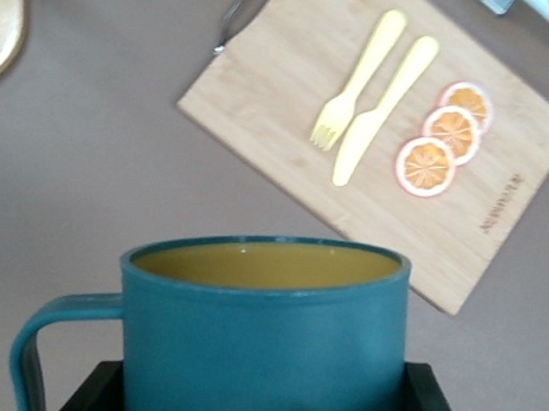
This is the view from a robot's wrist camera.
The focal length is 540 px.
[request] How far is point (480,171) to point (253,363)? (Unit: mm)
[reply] 462 millimetres
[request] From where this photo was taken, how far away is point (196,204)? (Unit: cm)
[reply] 49.8 centimetres
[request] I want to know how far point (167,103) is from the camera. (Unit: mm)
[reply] 501 millimetres
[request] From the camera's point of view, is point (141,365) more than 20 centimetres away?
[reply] No
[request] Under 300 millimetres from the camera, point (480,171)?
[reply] No
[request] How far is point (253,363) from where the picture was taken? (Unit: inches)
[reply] 4.4 inches
